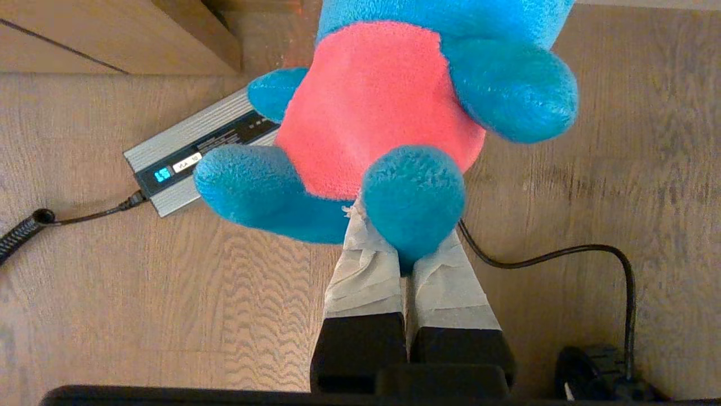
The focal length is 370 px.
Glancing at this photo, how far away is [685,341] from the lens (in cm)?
58.8

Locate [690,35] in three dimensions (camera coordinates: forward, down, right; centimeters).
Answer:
(53.8, -25.5, 48.8)

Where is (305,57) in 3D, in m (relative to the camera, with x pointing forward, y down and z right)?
(0.530, -0.217, -0.081)

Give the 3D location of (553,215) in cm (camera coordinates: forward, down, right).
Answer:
(56.2, 1.3, 29.8)

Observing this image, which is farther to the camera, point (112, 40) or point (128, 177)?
point (128, 177)

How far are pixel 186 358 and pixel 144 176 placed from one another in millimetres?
293

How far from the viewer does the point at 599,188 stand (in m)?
0.559

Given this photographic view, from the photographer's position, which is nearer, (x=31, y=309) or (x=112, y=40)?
(x=112, y=40)

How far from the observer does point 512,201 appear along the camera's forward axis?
0.557 m

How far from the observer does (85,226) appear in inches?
21.54

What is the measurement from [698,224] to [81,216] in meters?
0.931

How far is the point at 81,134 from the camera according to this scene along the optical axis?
1.741 ft

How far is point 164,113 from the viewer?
0.530m

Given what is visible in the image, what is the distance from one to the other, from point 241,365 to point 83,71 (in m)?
0.480

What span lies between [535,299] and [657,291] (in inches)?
7.83

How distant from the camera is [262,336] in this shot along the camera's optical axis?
57.2 centimetres

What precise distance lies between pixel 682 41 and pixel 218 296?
0.796m

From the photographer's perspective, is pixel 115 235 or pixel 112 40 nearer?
pixel 112 40

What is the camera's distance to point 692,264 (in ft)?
1.887

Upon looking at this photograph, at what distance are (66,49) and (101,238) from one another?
0.897 ft

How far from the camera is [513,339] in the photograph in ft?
1.912
